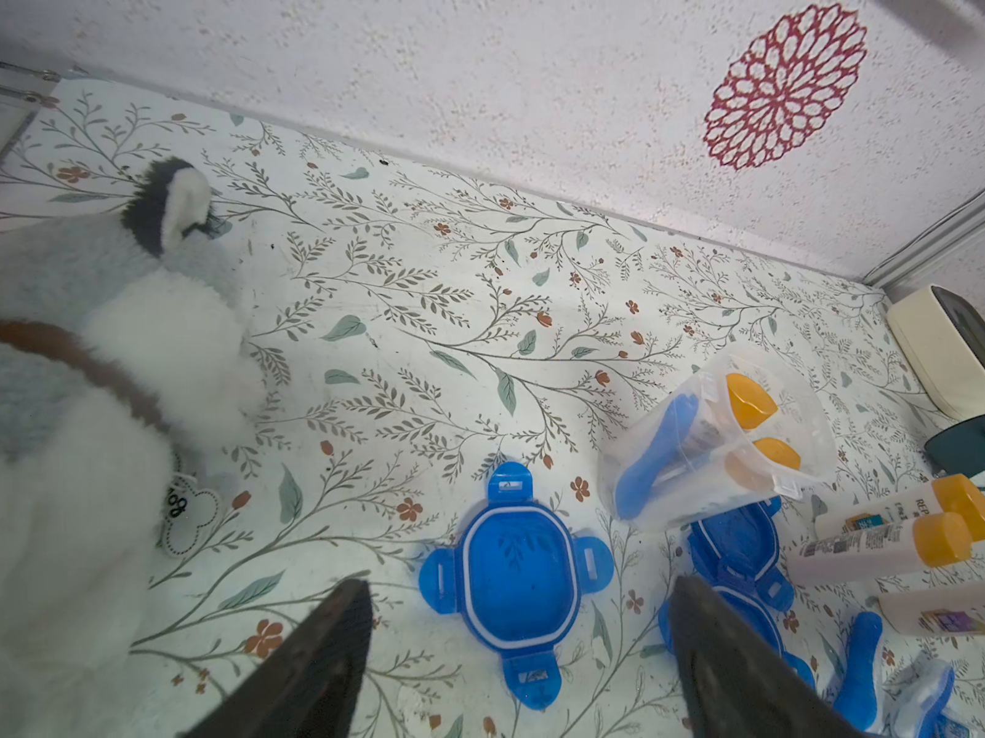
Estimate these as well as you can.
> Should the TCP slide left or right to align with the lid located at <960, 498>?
Right, I think.
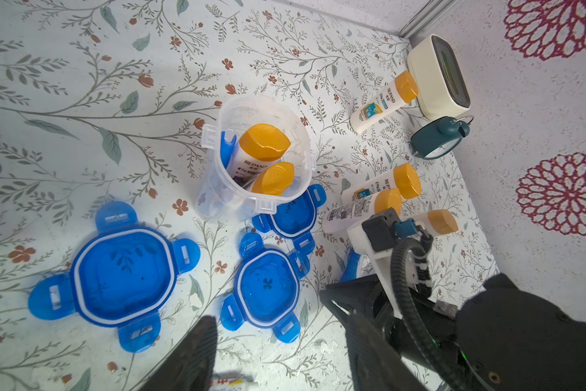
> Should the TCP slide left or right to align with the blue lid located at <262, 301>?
Left, I think.
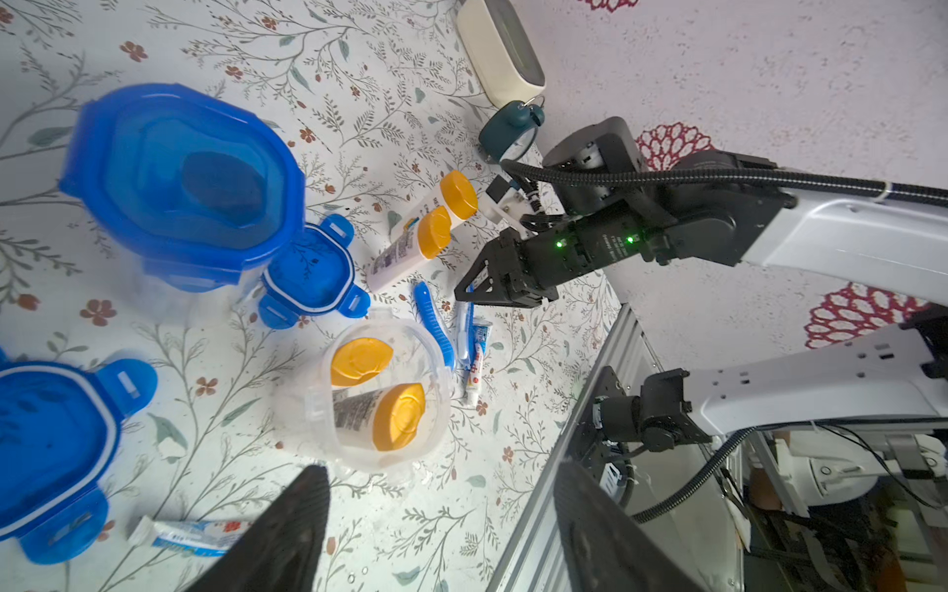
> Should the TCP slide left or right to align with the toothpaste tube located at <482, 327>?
Right, I think.
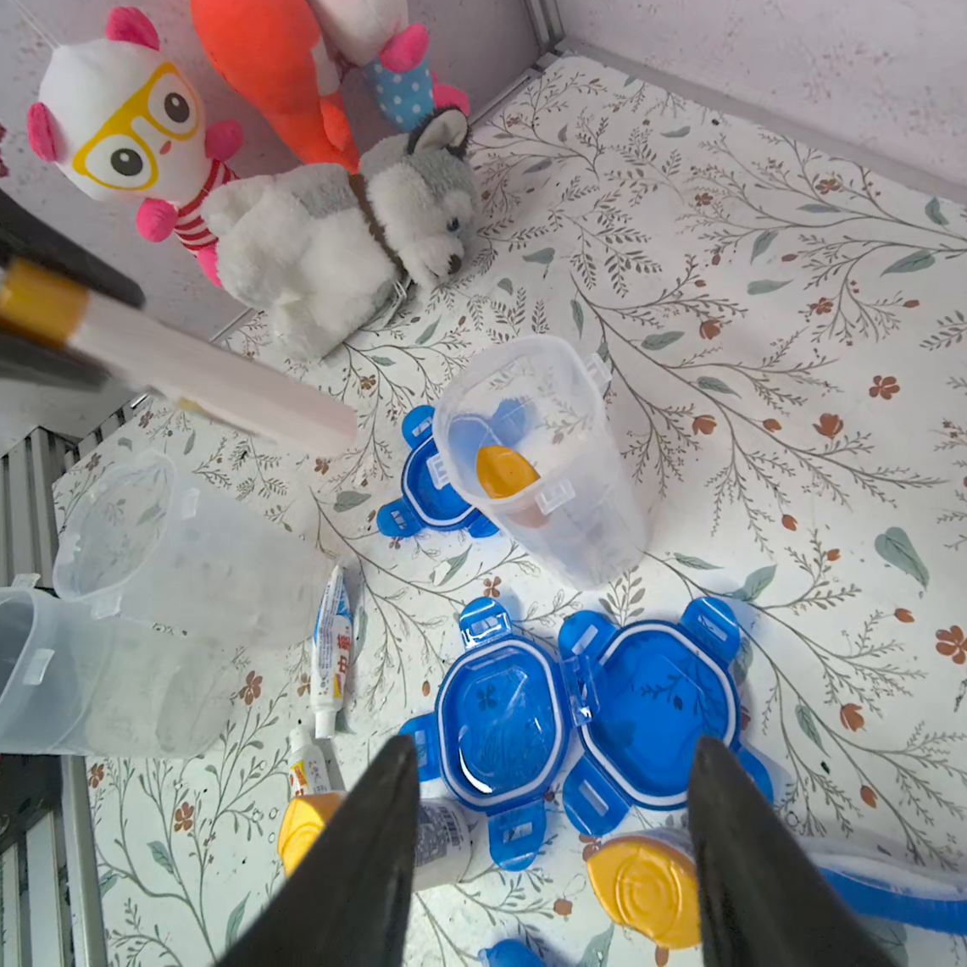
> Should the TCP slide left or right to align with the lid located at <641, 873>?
Right, I think.
